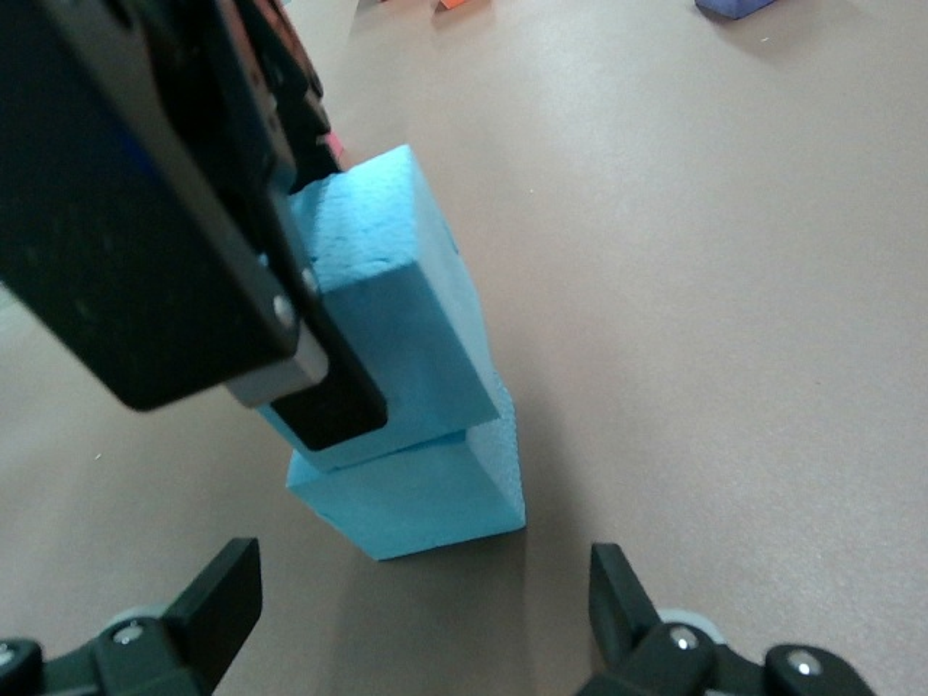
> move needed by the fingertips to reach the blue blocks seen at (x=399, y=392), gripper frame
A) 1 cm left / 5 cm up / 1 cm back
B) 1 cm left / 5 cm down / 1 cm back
A) 1 cm left / 5 cm up / 1 cm back
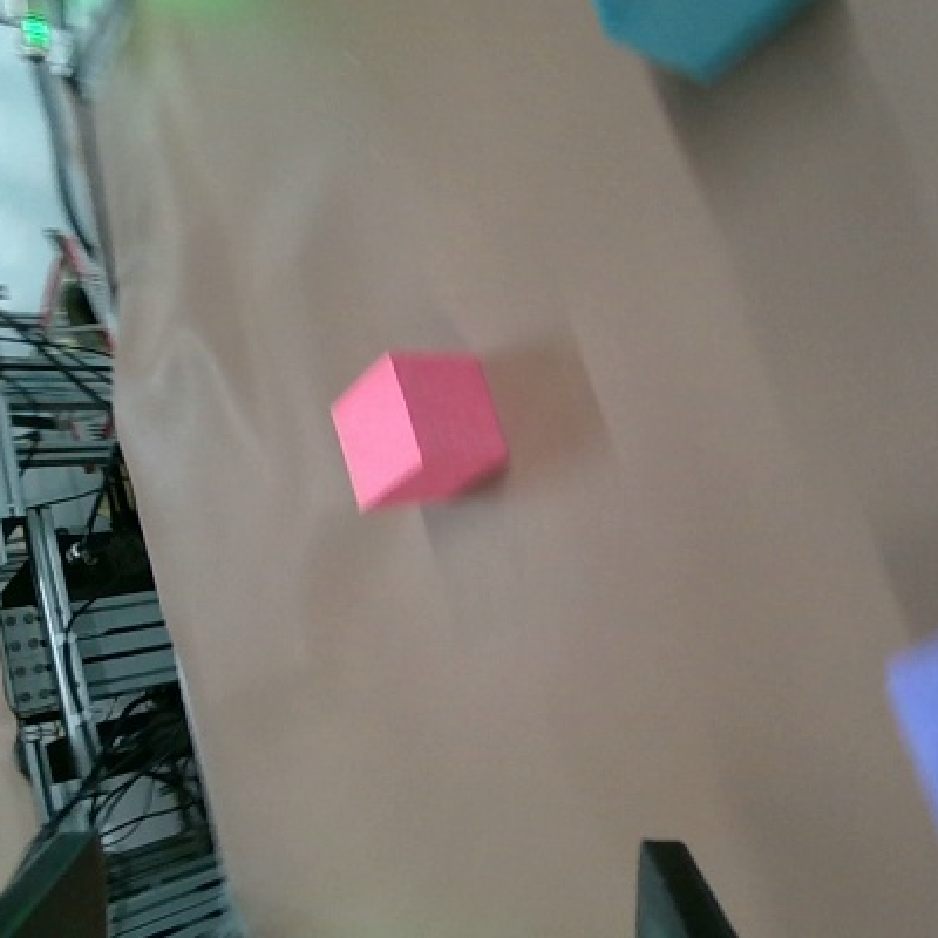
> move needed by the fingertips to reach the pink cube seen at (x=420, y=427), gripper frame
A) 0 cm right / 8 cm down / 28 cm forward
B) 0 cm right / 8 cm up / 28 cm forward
B) 0 cm right / 8 cm up / 28 cm forward
